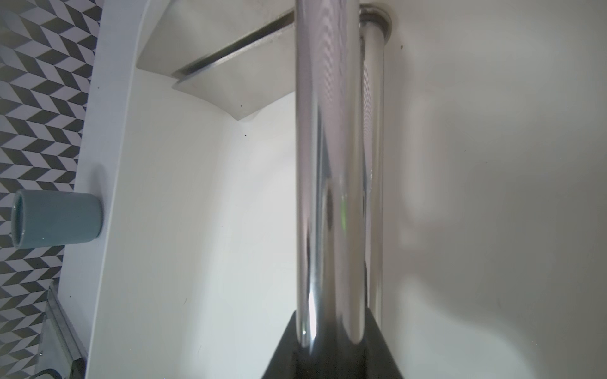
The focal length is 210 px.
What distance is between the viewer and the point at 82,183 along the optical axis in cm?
39.3

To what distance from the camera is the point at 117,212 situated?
147 mm

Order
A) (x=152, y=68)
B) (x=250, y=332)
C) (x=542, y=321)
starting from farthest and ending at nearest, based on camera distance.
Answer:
(x=250, y=332)
(x=152, y=68)
(x=542, y=321)

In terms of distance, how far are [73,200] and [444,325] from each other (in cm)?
47.2

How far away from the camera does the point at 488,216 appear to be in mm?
105

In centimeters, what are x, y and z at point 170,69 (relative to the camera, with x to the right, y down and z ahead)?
(-8.9, -7.4, 13.4)

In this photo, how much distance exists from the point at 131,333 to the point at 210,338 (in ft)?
0.19

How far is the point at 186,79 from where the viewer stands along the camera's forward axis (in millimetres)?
137

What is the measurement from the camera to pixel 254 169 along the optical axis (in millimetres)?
165

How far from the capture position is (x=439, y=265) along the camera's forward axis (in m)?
0.11

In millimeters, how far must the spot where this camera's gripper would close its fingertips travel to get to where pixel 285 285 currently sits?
60

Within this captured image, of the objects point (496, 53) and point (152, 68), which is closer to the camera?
point (496, 53)

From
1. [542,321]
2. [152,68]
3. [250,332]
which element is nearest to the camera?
[542,321]

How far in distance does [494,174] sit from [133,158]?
0.21m

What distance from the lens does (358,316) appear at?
59 mm

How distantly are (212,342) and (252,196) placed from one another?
126 mm

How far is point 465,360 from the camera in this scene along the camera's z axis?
0.11 meters

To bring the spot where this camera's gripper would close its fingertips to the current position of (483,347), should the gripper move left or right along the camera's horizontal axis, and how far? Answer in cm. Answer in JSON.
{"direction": "right", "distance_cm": 8.3}

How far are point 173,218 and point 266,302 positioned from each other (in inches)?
3.76

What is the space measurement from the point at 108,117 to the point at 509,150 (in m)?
0.51

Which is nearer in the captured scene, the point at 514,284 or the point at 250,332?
the point at 514,284

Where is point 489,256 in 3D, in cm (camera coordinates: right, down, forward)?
(8.8, 2.8, 10.4)

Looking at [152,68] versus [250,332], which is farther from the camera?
[250,332]

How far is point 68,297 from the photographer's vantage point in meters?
0.39

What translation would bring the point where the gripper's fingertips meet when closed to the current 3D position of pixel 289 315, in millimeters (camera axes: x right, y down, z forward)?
(-16, 28, 54)

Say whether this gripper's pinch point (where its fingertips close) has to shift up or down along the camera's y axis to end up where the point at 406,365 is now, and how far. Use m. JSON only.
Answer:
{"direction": "down", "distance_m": 0.039}

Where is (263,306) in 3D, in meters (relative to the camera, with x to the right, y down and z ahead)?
(-0.036, 0.078, 0.160)
